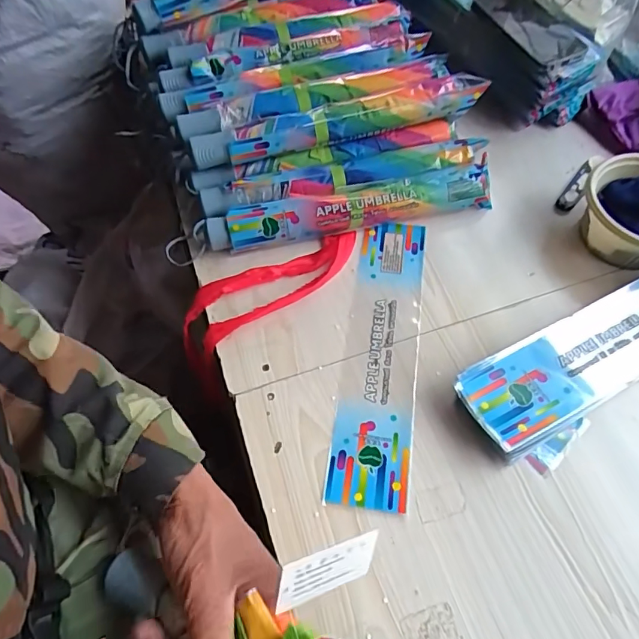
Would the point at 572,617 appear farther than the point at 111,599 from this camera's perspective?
Yes

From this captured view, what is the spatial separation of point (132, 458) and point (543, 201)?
1.825 ft

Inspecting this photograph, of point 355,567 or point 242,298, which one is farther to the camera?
point 242,298

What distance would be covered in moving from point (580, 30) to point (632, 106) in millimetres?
132

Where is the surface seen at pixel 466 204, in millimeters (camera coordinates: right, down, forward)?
(179, -141, 572)

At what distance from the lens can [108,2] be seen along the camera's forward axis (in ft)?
2.35

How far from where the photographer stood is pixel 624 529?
41.7 cm

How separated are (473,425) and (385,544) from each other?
0.455 feet

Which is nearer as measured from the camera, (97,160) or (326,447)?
(326,447)

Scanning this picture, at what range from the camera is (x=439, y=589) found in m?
0.39

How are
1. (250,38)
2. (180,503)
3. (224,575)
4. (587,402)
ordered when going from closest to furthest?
(224,575), (180,503), (587,402), (250,38)

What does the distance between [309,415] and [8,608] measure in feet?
0.88

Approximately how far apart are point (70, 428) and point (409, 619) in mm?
307

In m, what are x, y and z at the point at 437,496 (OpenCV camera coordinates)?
(0.107, 0.162, 0.428)

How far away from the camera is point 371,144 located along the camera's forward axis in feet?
1.95

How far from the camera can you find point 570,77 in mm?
603

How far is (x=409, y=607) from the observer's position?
0.39m

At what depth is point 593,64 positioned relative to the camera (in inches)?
23.91

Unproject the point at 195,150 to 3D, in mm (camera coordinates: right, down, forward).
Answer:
(-147, -200, 554)

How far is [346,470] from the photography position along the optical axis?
44.0cm

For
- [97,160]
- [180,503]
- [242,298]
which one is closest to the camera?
[180,503]

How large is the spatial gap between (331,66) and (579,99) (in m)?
0.35

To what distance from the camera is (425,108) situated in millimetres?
582
